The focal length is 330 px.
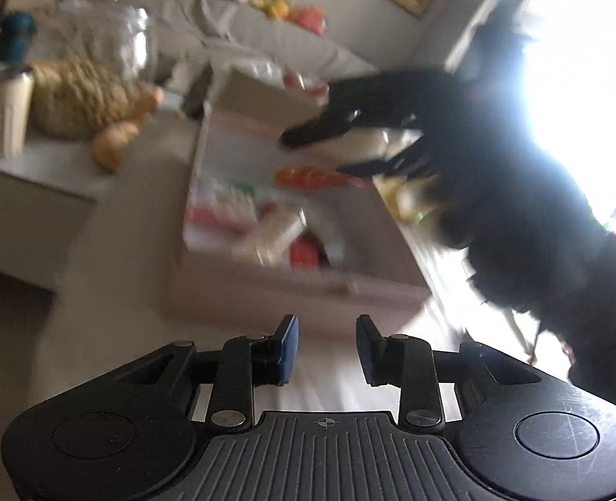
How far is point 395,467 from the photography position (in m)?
0.047

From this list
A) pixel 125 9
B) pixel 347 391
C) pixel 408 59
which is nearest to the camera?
pixel 347 391

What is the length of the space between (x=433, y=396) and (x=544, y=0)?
4.042 m

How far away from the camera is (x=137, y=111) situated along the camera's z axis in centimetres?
52.0

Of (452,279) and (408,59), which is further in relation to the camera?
(408,59)

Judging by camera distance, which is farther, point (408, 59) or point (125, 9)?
point (408, 59)

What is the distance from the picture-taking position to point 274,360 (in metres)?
0.099

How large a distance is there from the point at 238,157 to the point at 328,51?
190.7 cm

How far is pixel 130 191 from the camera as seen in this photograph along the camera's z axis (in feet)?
0.902

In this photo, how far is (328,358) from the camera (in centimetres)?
24.6

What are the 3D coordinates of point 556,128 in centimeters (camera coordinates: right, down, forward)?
(236.7, -116.5, 232.4)

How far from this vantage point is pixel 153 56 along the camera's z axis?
1.688 feet

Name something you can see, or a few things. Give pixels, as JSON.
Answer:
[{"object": "red packet", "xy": [315, 177]}, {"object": "box", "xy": [279, 277]}]

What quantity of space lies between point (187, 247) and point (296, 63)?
201.6 centimetres

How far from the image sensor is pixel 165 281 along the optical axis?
0.744 feet

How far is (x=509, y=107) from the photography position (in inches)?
5.89

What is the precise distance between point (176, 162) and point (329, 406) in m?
0.288

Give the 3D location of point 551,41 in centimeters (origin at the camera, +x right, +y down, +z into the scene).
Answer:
(246.3, -213.2, 215.1)
